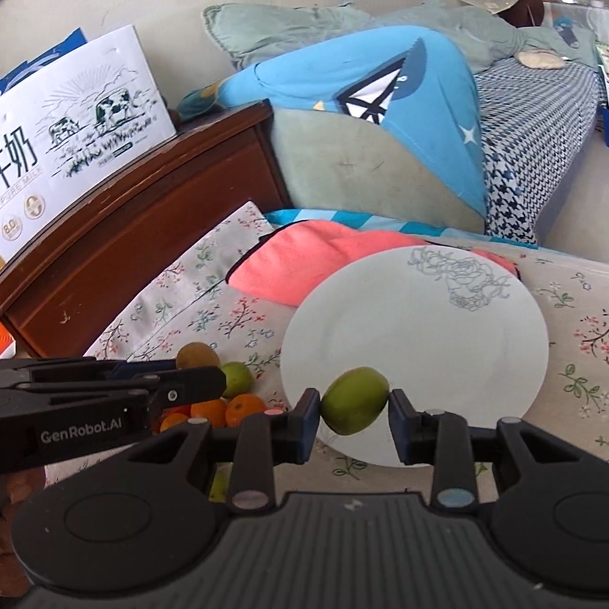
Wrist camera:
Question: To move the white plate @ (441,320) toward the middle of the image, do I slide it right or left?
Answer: left

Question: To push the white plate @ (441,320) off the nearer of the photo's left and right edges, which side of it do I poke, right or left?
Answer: left

